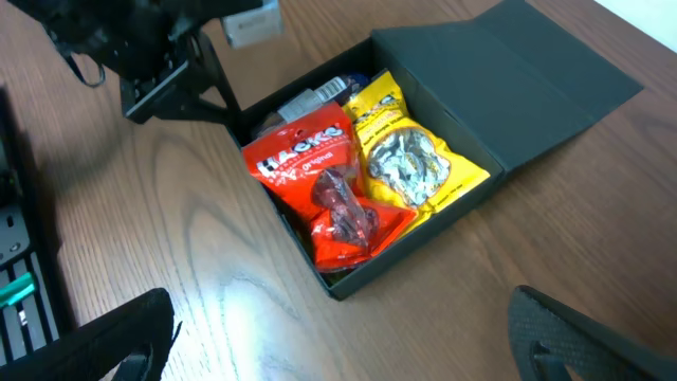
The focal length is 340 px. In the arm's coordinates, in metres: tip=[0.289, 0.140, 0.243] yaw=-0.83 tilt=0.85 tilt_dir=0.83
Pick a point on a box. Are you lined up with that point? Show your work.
Box: pixel (506, 84)
Spot straight below the gripper: (363, 332)
Offset right in the image ≈ 0.166 m
Offset up in the image ≈ 0.251 m
Image right, in the arm's axes = (cos(yaw), sin(yaw)) = (cos(-0.83), sin(-0.83)) = (0.675, -0.738)
Image up, in the arm's axes = (-sin(yaw), cos(yaw)) = (0.738, 0.675)
Move = offset right × image right + offset up × image up = 0.166 × (0.675, -0.738) + 0.251 × (0.738, 0.675) = (0.297, 0.047) m
Target = tip + move = (0.289, 0.140) + (0.297, 0.047) = (0.586, 0.187) m
Distance to move = √(0.297² + 0.047²) = 0.301 m
Lined up (within 0.02 m)? 0.301 ≥ 0.02, so no
